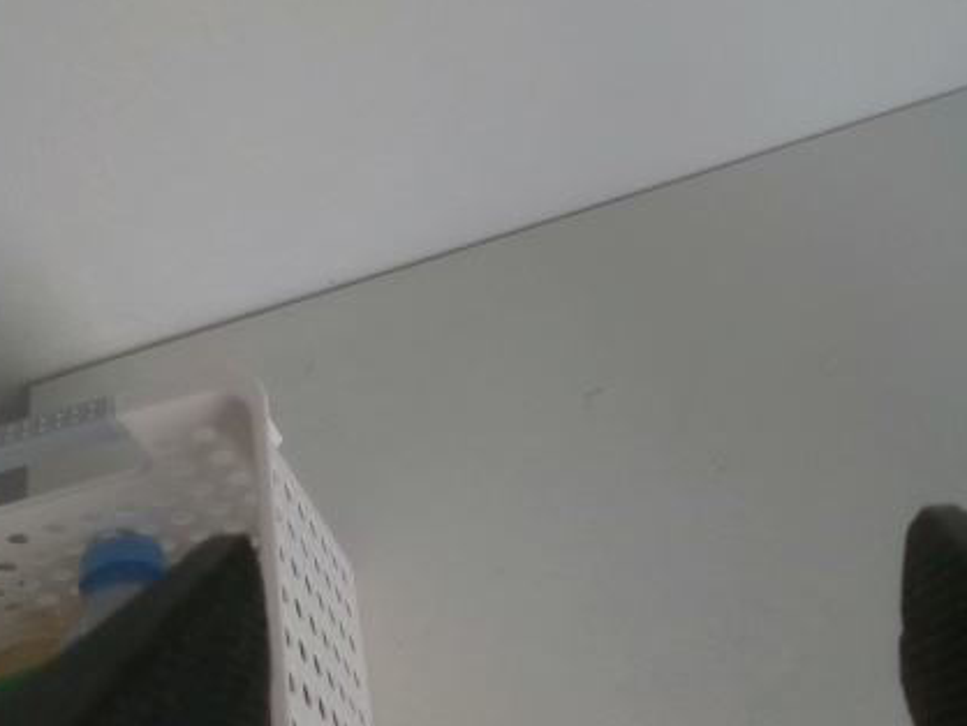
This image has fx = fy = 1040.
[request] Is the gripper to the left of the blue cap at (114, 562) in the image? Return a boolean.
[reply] False
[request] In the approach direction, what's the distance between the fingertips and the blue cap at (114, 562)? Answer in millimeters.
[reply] Approximately 258 mm
